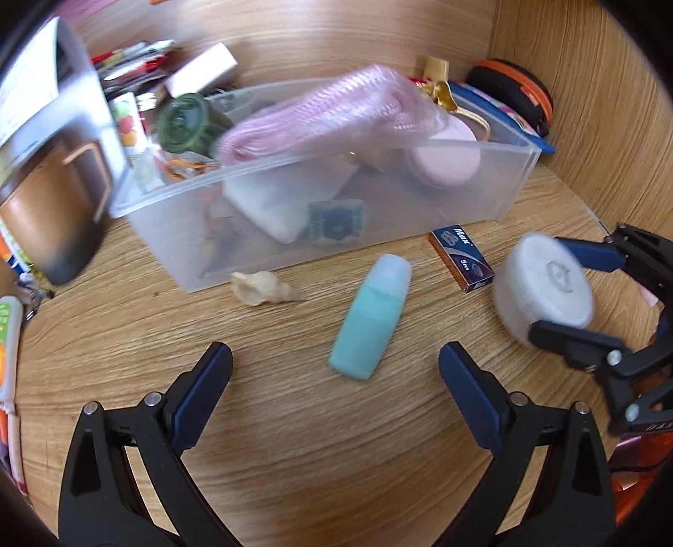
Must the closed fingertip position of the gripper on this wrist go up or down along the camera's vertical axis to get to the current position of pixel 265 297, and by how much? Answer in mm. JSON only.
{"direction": "up", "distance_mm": 21}

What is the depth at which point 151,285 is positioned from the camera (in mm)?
142

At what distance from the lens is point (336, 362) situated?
0.11 meters

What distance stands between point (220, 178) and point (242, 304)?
0.07 m

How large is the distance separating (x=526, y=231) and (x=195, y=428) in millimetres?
268

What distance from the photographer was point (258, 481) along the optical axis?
8.3 cm

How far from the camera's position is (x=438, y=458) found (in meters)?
0.09

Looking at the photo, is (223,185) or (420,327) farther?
(420,327)

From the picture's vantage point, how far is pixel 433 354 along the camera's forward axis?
12.4 cm

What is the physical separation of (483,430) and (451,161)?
12.6 cm

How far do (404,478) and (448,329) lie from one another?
8.3cm

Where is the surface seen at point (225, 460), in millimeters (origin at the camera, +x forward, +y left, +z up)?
(88, 51, -86)

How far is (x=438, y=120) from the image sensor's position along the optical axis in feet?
0.35

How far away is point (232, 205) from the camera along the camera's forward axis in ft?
0.34

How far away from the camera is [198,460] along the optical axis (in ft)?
0.28

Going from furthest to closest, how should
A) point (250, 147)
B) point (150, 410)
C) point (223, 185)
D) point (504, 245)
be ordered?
point (504, 245), point (250, 147), point (223, 185), point (150, 410)

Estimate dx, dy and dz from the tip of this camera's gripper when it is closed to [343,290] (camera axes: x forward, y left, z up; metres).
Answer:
(0.016, -0.004, 0.024)

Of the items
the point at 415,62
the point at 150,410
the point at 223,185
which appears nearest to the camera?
the point at 150,410

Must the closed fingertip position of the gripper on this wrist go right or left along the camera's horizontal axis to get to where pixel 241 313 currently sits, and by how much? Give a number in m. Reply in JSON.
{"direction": "left", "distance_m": 0.052}

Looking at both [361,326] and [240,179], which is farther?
[361,326]

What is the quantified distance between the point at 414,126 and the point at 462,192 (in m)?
0.07

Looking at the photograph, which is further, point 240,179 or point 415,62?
point 415,62

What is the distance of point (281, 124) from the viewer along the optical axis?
0.309ft

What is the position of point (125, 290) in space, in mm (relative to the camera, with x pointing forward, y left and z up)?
(138, 148, -13)

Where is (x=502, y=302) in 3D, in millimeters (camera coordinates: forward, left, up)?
(118, -89, -16)

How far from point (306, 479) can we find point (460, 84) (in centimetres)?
48.0

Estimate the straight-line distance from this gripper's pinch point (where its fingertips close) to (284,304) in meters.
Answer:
0.03
